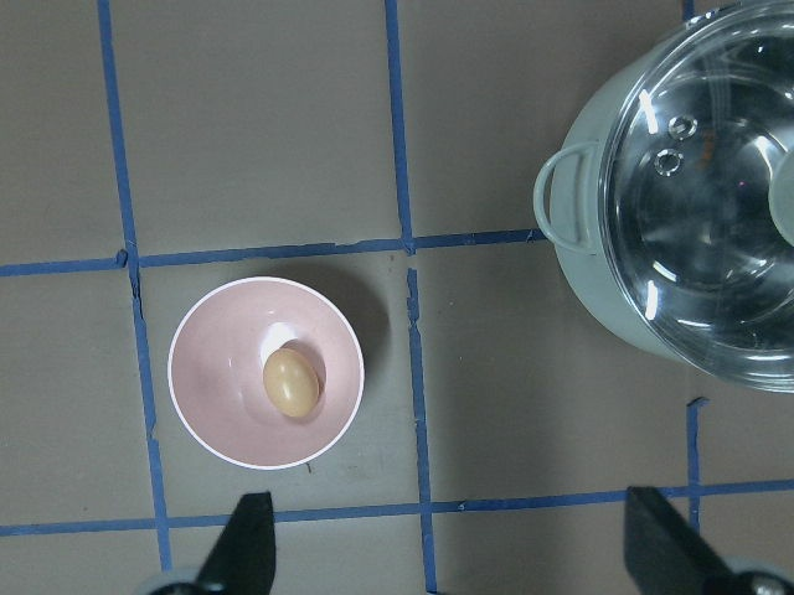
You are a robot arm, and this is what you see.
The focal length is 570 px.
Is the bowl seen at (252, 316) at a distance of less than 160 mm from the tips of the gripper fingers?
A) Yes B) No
B) No
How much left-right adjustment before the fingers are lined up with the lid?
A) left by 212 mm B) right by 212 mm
B) right by 212 mm
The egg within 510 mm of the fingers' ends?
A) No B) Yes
B) Yes
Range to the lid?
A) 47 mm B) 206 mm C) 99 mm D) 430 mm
D) 430 mm
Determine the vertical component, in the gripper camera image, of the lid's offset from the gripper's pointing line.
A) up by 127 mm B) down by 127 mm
A) up by 127 mm
